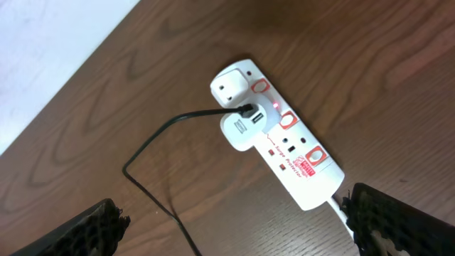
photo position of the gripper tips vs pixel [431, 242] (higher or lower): Higher
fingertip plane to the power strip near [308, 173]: 0.156 m
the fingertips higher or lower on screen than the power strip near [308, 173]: Lower
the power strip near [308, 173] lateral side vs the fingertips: Right
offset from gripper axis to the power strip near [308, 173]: Right by 0.098 m, down by 0.093 m
